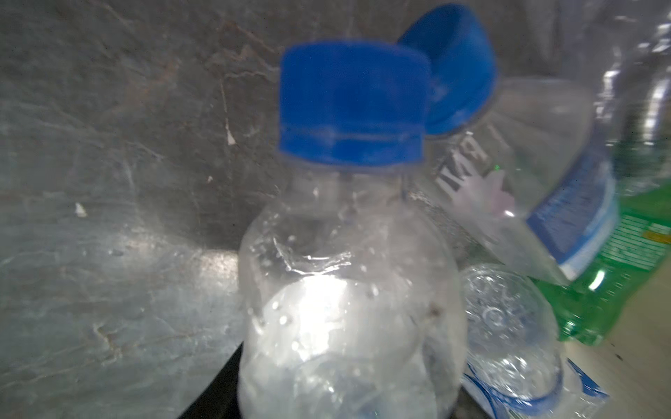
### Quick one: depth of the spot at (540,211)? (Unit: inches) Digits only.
3.1

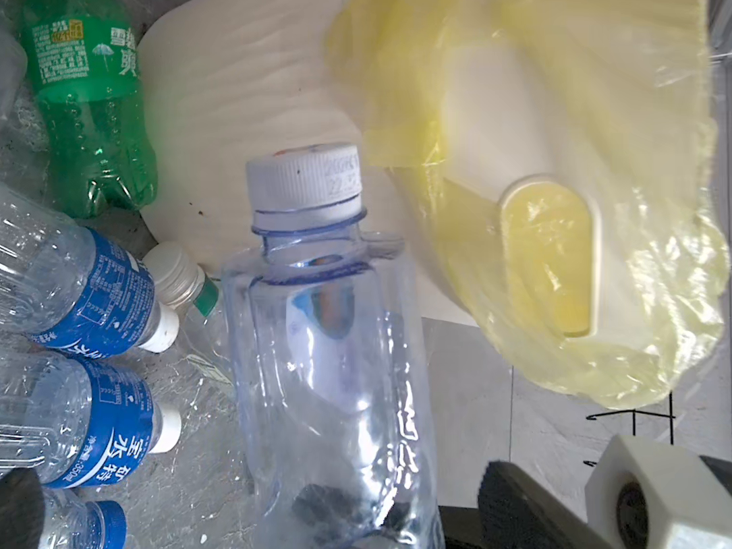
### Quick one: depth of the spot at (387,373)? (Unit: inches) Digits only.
4.9

